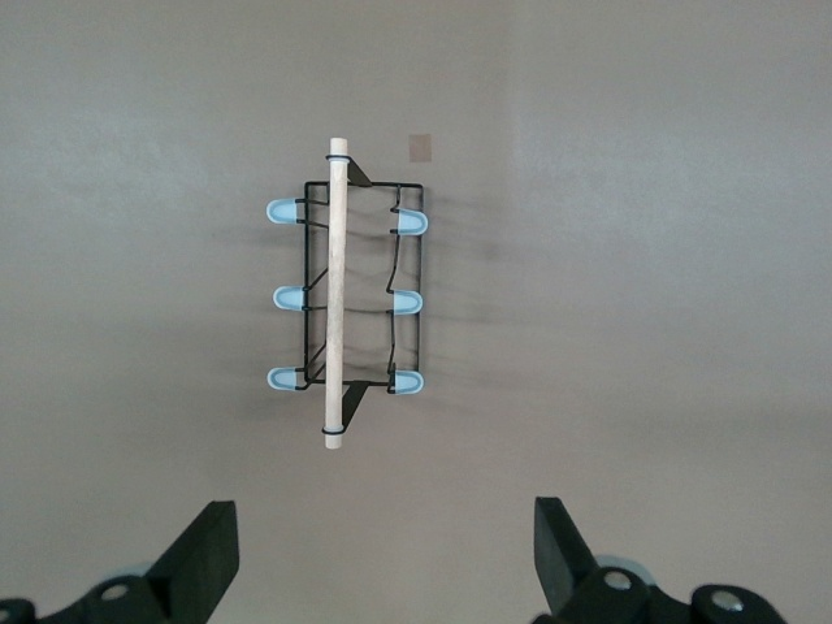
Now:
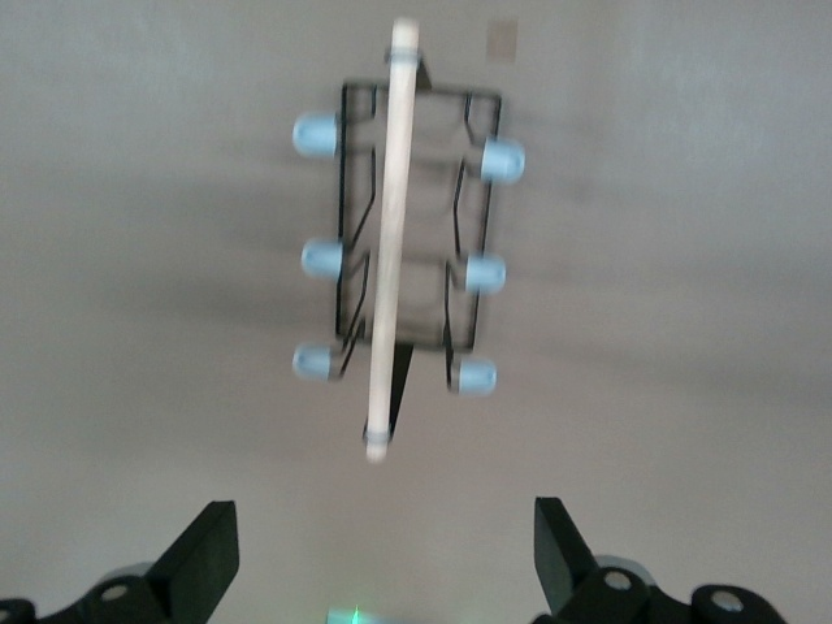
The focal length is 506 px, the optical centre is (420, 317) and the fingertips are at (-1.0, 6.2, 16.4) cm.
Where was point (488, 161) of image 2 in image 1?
[401, 221]
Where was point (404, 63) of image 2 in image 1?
[339, 160]
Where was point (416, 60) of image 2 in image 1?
[347, 158]
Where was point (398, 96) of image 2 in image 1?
[335, 181]
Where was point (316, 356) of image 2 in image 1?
[285, 372]
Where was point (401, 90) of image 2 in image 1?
[337, 177]
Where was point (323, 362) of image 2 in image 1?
[290, 376]
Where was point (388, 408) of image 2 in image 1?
[340, 406]
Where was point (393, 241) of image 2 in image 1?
[337, 276]
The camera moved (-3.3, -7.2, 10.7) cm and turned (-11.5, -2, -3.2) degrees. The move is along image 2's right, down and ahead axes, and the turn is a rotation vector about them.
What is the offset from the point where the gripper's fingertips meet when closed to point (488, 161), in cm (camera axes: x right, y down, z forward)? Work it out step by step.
Same point in image 1: (401, 221)
Lens distortion: small
Without the rotation = (401, 221) rotated by (11.5, 2, 3.2) degrees = (427, 110)
Shift in x = 427 − 488 = -61 px
Pixels from centre = 427 − 420 = 7 px
Depth = (focal length × move right − pixels from centre × move ahead) ÷ shift = (506 × (-3.3) − 7 × 10.7) ÷ (-61) = (-1669.8 − 74.9) ÷ (-61) = -1744.7 ÷ (-61) = 28.6 cm
Right of the camera = (x − centre x) × depth ÷ focal length = (488 − 420) × 28.6 ÷ 506 = 3.8 cm
Down from the camera = (y − centre y) × depth ÷ focal length = (161 − 317) × 28.6 ÷ 506 = -8.8 cm
From the fingertips = (right, down, depth) − fingertips = (3.8, -8.8, 28.6) − (-1.0, 6.2, 16.4) = (4.8, -15.0, 12.2) cm
Between the fingers? no
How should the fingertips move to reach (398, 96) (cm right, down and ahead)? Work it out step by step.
Same point in image 1: (335, 181)
Lens distortion: small
Without the rotation = (335, 181) rotated by (11.5, 2, 3.2) degrees = (358, 61)
Shift in x = 358 − 398 = -40 px
Pixels from centre = 358 − 420 = -62 px
Depth = (focal length × move right − pixels from centre × move ahead) ÷ shift = (506 × (-3.3) − (-62) × 10.7) ÷ (-40) = (-1669.8 − (-663.4)) ÷ (-40) = -1006.4 ÷ (-40) = 25.2 cm
Right of the camera = (x − centre x) × depth ÷ focal length = (398 − 420) × 25.2 ÷ 506 = -1.1 cm
Down from the camera = (y − centre y) × depth ÷ focal length = (96 − 317) × 25.2 ÷ 506 = -11.0 cm
From the fingertips = (right, down, depth) − fingertips = (-1.1, -11.0, 25.2) − (-1.0, 6.2, 16.4) = (-0.1, -17.2, 8.8) cm
Between the fingers? no
